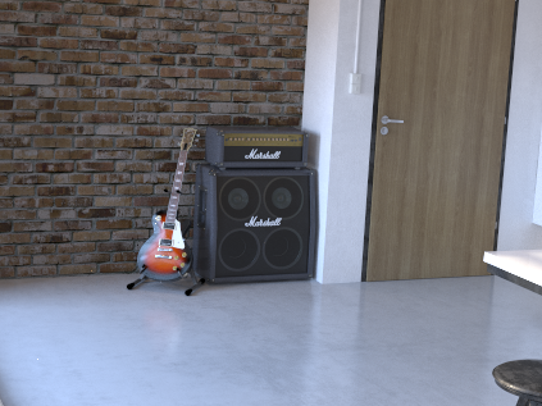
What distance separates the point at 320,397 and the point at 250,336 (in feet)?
3.12

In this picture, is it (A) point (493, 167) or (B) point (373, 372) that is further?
(A) point (493, 167)

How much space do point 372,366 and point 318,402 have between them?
60 cm

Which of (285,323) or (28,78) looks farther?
(28,78)

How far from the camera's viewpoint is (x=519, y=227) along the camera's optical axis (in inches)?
300

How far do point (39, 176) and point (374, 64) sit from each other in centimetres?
213

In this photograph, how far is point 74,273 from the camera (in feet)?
23.0

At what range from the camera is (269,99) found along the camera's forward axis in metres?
7.27

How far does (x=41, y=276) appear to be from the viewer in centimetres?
693

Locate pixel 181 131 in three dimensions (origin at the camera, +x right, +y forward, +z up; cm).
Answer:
(-55, 709, 45)

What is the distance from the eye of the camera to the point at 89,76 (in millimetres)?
6813

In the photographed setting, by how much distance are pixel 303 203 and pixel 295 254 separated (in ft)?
1.07

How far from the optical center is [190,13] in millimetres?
6970

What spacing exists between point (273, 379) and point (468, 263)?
2.59 m

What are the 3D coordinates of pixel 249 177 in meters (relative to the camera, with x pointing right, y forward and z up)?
(-0.13, 6.98, 0.16)

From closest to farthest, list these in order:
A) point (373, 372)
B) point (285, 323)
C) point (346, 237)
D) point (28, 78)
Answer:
point (373, 372), point (285, 323), point (28, 78), point (346, 237)

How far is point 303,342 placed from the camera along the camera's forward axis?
5888 mm

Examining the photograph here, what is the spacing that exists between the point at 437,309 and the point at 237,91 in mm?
1858

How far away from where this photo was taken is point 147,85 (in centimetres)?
695

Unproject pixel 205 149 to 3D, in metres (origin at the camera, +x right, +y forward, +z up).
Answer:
(-0.40, 7.08, 0.33)

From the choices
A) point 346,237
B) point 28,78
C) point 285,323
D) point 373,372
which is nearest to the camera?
point 373,372

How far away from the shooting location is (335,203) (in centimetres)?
705

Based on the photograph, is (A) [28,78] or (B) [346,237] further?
(B) [346,237]
